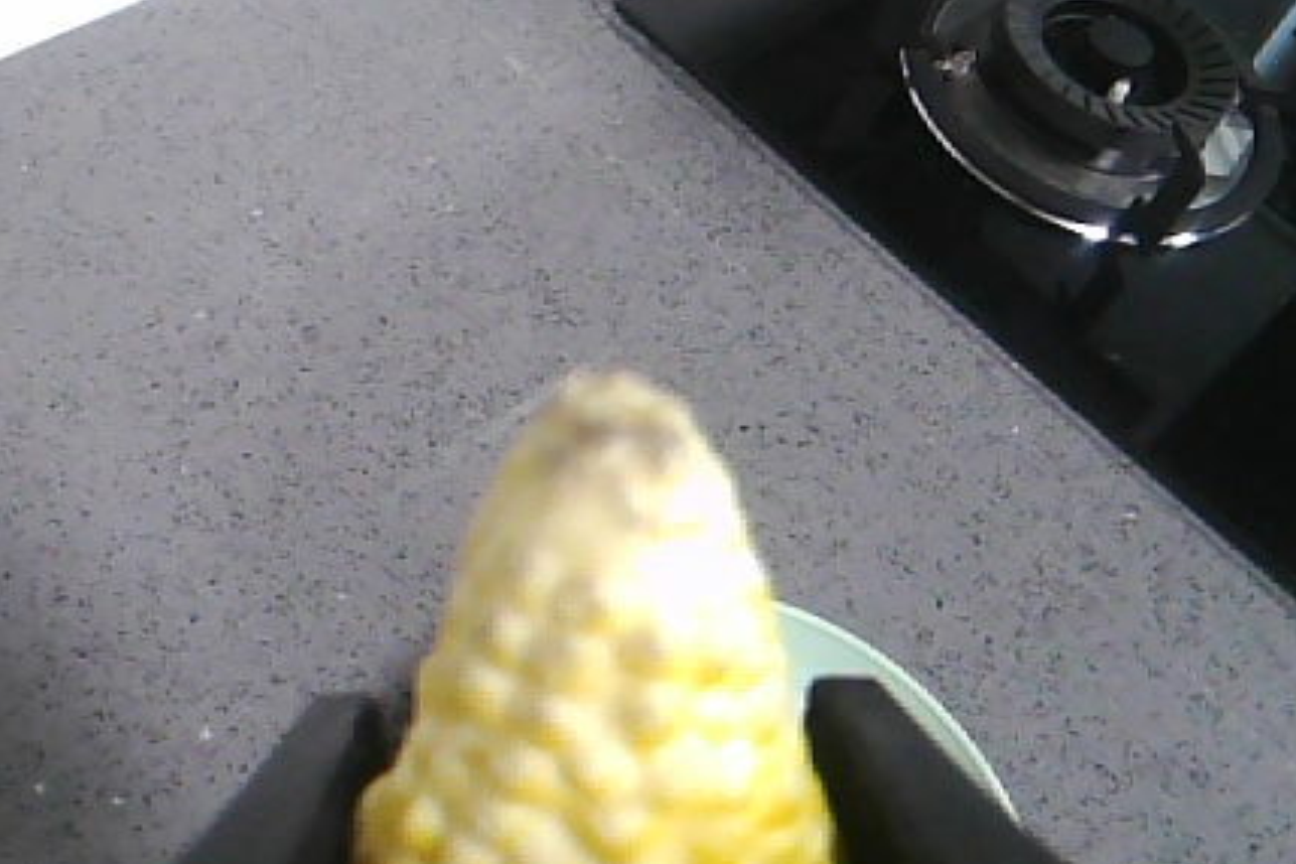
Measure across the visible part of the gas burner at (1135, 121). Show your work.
True span ~ 16.2 cm
Opposite edges: (928, 18), (1266, 187)
Span in the image = sqrt((1266 - 928)**2 + (187 - 18)**2) = 378 px
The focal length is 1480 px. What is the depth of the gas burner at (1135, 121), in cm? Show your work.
Depth = focal length * true span / span in the image = 1480 * 16.2 / 378 = 63.4 cm
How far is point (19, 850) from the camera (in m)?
0.410
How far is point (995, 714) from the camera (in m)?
0.490
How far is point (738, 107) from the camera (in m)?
0.623
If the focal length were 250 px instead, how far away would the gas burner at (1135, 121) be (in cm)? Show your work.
Depth = focal length * true span / span in the image = 250 * 16.2 / 378 = 10.7 cm
